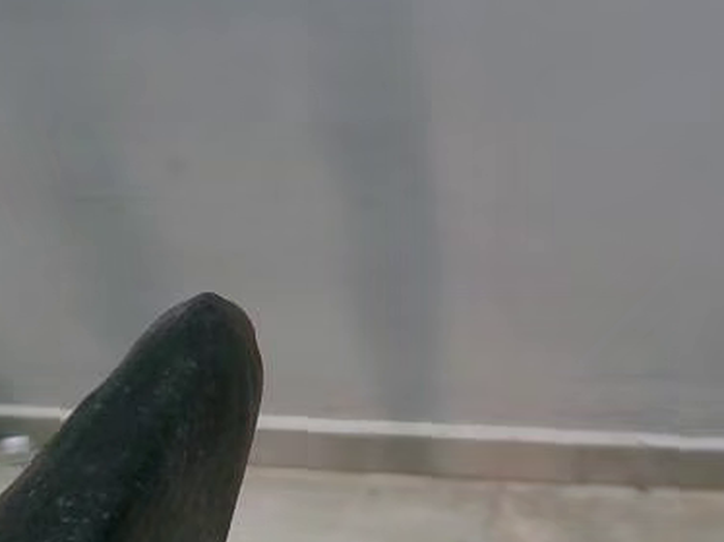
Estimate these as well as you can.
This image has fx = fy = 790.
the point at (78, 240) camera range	86.4 cm
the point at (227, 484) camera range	8.7 cm
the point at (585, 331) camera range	80.0 cm
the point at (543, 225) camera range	74.7 cm
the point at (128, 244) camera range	85.3 cm
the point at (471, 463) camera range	95.4 cm
